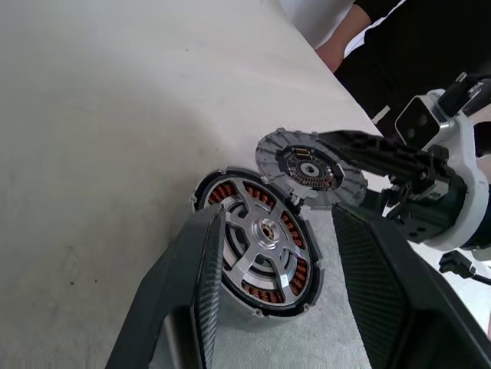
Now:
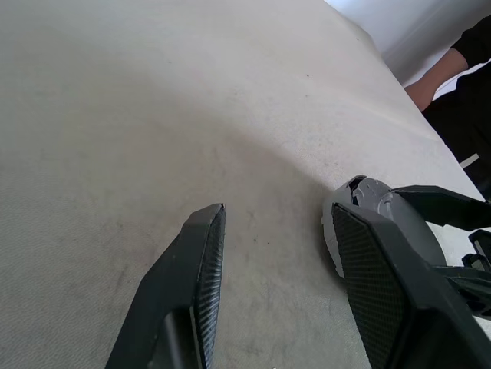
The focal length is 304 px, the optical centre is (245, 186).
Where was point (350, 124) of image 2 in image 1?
[239, 98]
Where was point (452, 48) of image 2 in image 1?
[354, 4]
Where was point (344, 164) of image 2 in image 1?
[226, 147]
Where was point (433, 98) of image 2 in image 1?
[344, 56]
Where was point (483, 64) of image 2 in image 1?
[385, 18]
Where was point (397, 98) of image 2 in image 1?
[304, 61]
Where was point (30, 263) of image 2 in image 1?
out of view
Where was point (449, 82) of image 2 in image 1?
[357, 38]
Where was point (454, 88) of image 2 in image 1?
[362, 43]
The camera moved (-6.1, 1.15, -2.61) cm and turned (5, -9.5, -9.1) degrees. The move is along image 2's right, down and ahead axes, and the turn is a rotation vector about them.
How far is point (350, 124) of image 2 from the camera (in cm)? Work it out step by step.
In image 1: (239, 98)
Lens distortion: small
With the camera's turn undone = (239, 98) rotated by (-5, 9.5, 9.1) degrees = (301, 129)
Disparity in x = 301 - 350 = -49 px
Pixels from centre = 301 - 245 = 56 px
Depth = (focal length * move right - pixels from centre * move ahead) / disparity = (304 * (-6.1) - 56 * (-2.61)) / (-49) = (-1854.4 - (-146.16)) / (-49) = -1708.24 / (-49) = 34.9 cm
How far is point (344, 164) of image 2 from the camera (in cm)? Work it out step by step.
In image 1: (226, 147)
Lens distortion: small
With the camera's turn undone = (226, 147) rotated by (-5, 9.5, 9.1) degrees = (281, 175)
Disparity in x = 281 - 344 = -63 px
Pixels from centre = 281 - 245 = 36 px
Depth = (focal length * move right - pixels from centre * move ahead) / disparity = (304 * (-6.1) - 36 * (-2.61)) / (-63) = (-1854.4 - (-93.96)) / (-63) = -1760.44 / (-63) = 27.9 cm
